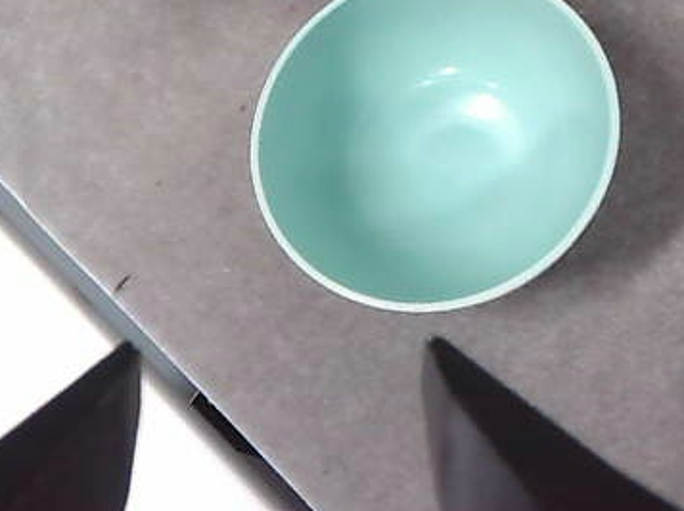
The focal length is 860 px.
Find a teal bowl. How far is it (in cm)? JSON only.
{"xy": [435, 140], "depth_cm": 33.3}
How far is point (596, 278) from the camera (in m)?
0.299
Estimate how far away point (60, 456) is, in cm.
9.0
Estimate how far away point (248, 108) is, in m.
0.373
